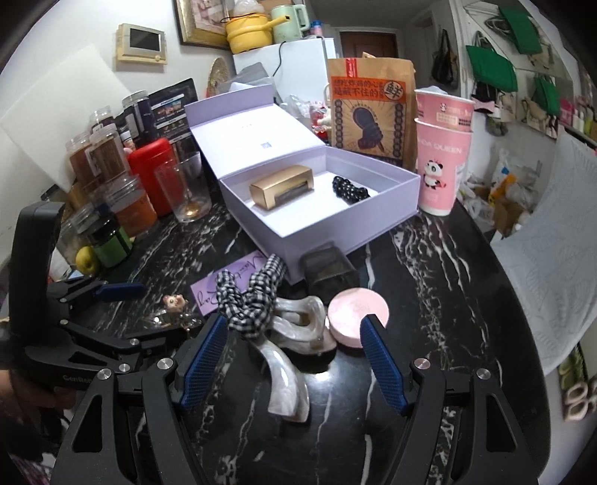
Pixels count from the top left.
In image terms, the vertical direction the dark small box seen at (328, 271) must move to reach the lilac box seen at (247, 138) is up.
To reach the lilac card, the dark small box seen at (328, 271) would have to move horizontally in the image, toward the left.
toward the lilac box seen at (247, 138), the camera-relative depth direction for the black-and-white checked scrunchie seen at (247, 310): farther
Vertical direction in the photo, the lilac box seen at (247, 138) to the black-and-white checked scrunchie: down.
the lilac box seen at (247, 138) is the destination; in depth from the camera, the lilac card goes farther
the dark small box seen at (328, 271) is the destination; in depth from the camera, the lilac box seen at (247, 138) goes closer
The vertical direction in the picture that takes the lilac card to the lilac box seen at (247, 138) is up.
